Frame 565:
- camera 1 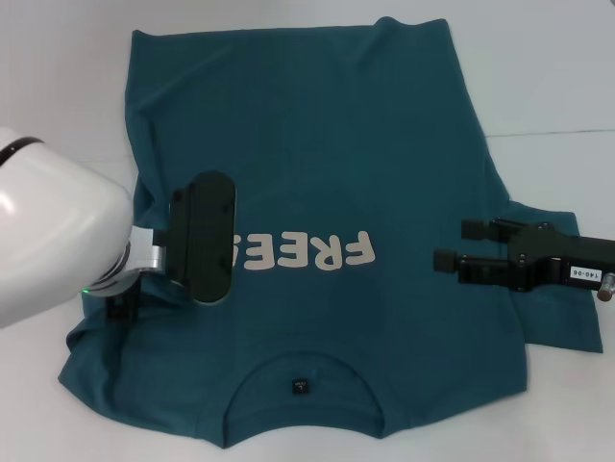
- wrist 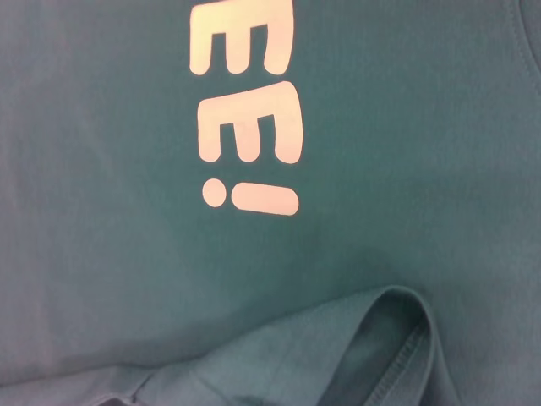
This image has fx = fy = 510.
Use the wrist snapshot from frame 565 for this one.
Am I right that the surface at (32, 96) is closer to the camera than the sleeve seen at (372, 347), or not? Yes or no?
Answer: no
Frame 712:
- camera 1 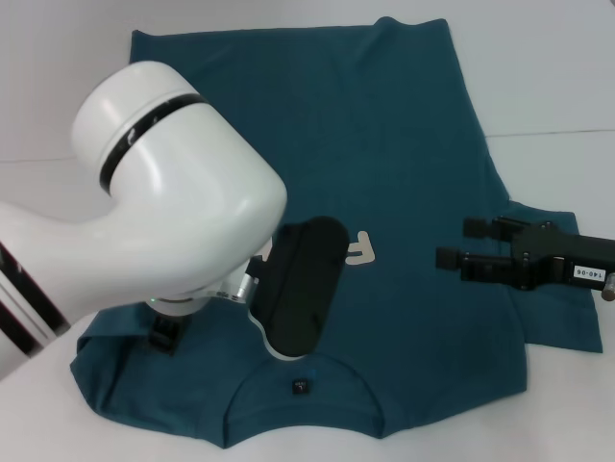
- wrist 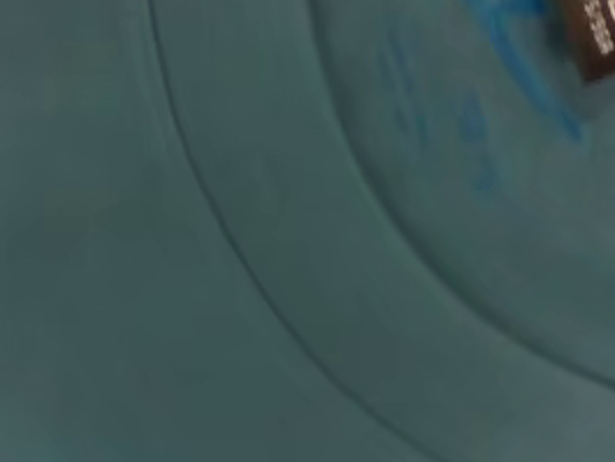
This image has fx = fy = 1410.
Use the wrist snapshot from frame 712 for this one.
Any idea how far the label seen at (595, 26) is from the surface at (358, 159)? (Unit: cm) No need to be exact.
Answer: roughly 4 cm
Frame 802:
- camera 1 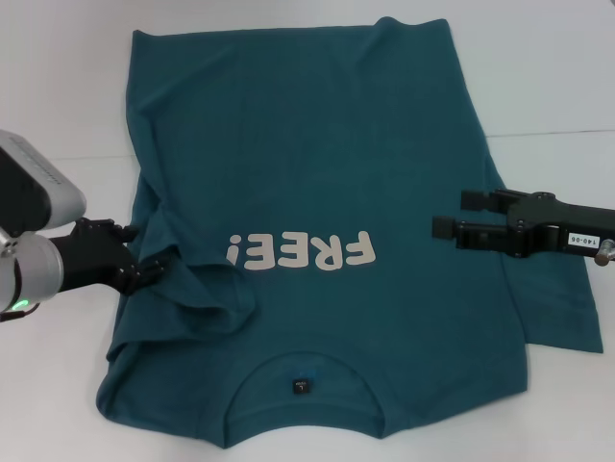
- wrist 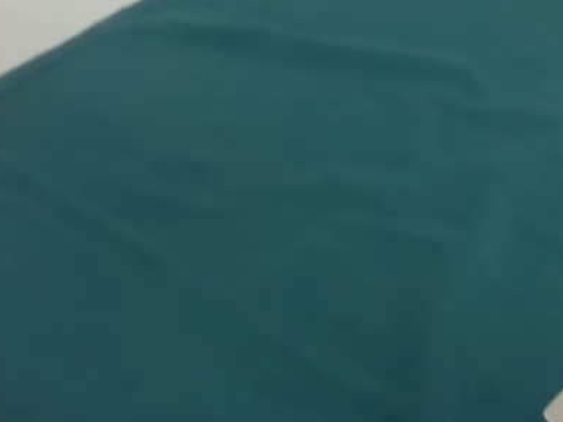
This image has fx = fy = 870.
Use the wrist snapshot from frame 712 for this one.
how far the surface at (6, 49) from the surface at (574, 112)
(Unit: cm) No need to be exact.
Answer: roughly 8 cm
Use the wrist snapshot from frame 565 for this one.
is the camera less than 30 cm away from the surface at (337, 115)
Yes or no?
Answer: yes
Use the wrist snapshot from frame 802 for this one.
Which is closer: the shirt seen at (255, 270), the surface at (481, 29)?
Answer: the shirt seen at (255, 270)
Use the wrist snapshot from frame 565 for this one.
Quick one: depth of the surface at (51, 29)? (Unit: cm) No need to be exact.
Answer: roughly 29 cm
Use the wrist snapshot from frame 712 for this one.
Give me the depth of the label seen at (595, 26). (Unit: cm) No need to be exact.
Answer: roughly 20 cm
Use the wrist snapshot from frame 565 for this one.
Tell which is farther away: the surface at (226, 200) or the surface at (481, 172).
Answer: the surface at (226, 200)
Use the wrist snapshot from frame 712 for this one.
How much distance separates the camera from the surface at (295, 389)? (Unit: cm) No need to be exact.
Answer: roughly 22 cm
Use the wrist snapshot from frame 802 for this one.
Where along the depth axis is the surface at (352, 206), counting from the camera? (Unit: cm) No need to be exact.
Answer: roughly 40 cm
